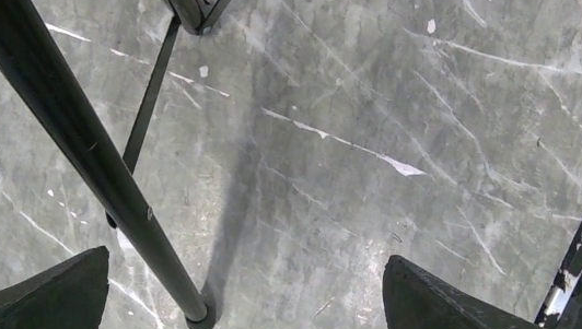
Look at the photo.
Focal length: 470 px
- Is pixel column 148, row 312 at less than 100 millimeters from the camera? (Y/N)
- N.
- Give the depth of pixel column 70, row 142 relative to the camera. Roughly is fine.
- About 12 centimeters.
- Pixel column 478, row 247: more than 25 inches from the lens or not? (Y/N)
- N.
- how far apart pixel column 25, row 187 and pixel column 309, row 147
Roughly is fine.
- About 19 centimeters.
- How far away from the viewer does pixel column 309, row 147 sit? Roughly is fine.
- About 30 centimeters.
